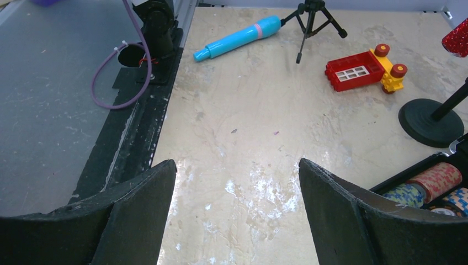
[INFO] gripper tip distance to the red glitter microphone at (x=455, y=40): 378 millimetres
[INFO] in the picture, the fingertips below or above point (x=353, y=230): above
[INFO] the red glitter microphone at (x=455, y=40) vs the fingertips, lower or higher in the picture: higher
